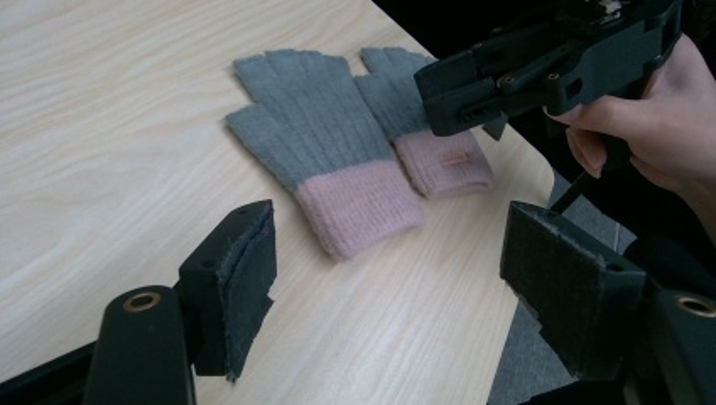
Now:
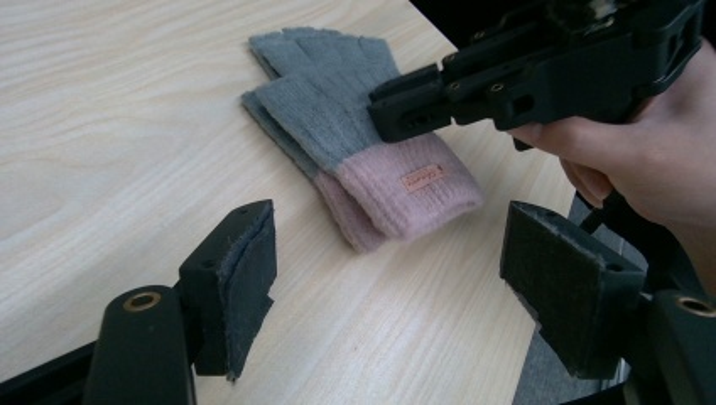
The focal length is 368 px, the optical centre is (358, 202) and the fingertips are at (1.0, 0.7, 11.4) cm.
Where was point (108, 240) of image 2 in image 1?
[102, 270]
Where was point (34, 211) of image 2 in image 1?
[33, 249]
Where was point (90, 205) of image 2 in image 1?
[83, 238]
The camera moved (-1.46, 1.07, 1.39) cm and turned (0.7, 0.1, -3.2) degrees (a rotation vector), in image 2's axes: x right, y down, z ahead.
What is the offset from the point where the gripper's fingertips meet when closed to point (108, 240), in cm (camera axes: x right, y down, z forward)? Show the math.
In image 1: (102, 270)
Lens distortion: small
Corrected for the turn = (102, 270) rotated by (-0.7, -0.1, 3.2) degrees = (97, 260)
Shift in y = 260 − 240 = 20 px
Pixels from centre = 260 − 202 = 58 px
Depth = (focal length × move down − pixels from centre × move ahead) ÷ shift = (368 × 1.07 − 58 × 1.39) ÷ 20 = (393.76 − 80.62) ÷ 20 = 313.14 ÷ 20 = 15.7 cm
Right of the camera = (x − centre x) × depth ÷ focal length = (108 − 358) × 15.7 ÷ 368 = -10.7 cm
Down from the camera = (y − centre y) × depth ÷ focal length = (240 − 202) × 15.7 ÷ 368 = 1.6 cm
From the fingertips = (right, down, depth) − fingertips = (-10.7, 1.6, 15.7) − (1.0, 0.7, 11.4) = (-11.7, 0.9, 4.3) cm
Is that point where the fingertips would close? no
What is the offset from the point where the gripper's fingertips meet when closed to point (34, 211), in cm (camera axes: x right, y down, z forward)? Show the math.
In image 1: (33, 249)
Lens distortion: small
Corrected for the turn = (33, 249) rotated by (-0.7, -0.1, 3.2) degrees = (29, 235)
Shift in y = 235 − 211 = 24 px
Pixels from centre = 235 − 202 = 33 px
Depth = (focal length × move down − pixels from centre × move ahead) ÷ shift = (368 × 1.07 − 33 × 1.39) ÷ 24 = (393.76 − 45.87) ÷ 24 = 347.89 ÷ 24 = 14.5 cm
Right of the camera = (x − centre x) × depth ÷ focal length = (34 − 358) × 14.5 ÷ 368 = -12.8 cm
Down from the camera = (y − centre y) × depth ÷ focal length = (211 − 202) × 14.5 ÷ 368 = 0.4 cm
From the fingertips = (right, down, depth) − fingertips = (-12.8, 0.4, 14.5) − (1.0, 0.7, 11.4) = (-13.8, -0.3, 3.1) cm
Is that point where the fingertips would close? no
